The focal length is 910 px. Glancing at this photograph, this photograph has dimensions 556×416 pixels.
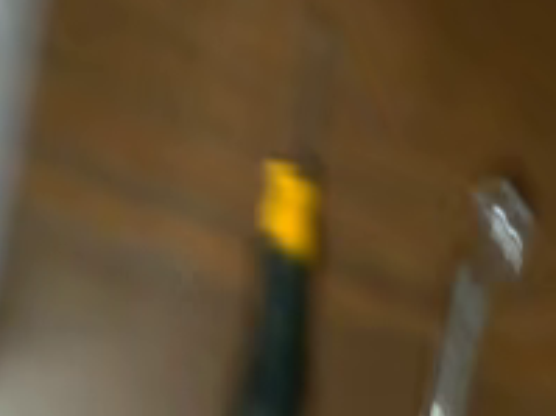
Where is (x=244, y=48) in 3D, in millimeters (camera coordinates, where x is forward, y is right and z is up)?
(291, -10, 49)

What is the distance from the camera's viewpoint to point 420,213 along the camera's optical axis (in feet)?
0.99

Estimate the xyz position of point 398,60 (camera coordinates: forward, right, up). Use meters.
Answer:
(0.297, 0.039, 0.047)

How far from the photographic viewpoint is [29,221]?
0.29 metres

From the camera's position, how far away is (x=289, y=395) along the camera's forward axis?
28.4 cm

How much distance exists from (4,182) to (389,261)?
12.5 centimetres

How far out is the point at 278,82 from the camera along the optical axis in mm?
293

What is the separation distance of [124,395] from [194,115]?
0.304 ft

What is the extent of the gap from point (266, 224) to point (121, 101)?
0.194 ft

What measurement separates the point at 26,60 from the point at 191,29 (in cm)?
5.1

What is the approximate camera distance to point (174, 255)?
0.962ft

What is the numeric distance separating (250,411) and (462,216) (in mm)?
96

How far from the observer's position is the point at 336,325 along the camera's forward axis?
0.987 feet

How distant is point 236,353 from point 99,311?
4.6cm

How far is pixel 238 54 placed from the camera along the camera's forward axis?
291 millimetres

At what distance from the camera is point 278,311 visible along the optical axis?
0.28 m

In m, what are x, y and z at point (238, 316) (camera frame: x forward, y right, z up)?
(0.297, -0.012, -0.036)

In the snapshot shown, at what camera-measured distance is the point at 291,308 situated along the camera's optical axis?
0.934ft
